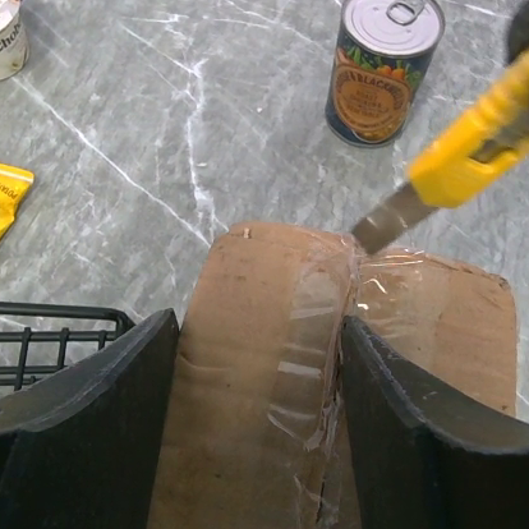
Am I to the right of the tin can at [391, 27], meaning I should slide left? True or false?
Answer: False.
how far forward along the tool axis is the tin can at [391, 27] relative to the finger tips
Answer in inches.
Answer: Approx. 10.9 inches.
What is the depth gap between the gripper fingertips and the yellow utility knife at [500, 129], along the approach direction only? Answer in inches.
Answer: Approx. 0.5 inches.
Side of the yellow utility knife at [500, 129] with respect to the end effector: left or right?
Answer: Right.
